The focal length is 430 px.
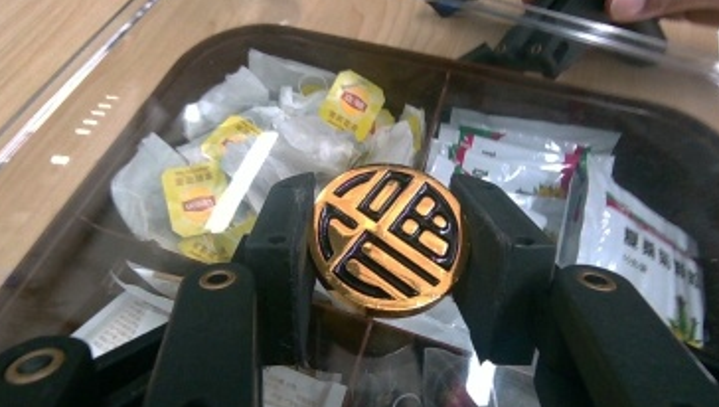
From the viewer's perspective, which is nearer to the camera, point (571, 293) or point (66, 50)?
point (571, 293)

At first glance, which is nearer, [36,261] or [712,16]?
[36,261]

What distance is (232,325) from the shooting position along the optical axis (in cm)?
6.1

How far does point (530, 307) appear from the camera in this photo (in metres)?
0.08

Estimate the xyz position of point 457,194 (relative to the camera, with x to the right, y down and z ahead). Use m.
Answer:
(0.023, -0.002, 0.102)

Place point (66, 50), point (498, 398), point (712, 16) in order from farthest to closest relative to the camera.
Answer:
point (66, 50) → point (712, 16) → point (498, 398)

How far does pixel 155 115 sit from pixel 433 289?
0.524 ft

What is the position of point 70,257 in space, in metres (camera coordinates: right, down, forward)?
(-0.115, 0.022, 0.166)

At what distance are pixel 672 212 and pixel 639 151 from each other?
3.1 cm

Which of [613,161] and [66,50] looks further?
[66,50]

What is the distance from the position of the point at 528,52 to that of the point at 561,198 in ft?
0.27

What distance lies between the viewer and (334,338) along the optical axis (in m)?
0.16

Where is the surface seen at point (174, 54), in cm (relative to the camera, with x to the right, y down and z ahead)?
(-13.3, -10.7, 29.9)

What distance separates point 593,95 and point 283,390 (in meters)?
0.18

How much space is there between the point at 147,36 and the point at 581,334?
0.34 metres

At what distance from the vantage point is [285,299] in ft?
0.25

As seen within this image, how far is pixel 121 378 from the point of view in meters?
0.07

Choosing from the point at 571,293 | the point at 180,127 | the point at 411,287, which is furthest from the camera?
the point at 180,127

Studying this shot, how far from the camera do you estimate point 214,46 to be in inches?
8.36

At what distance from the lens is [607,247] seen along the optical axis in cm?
15.8

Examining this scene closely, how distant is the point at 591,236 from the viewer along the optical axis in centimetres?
15.9

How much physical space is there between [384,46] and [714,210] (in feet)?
0.52

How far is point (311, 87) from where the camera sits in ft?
0.75
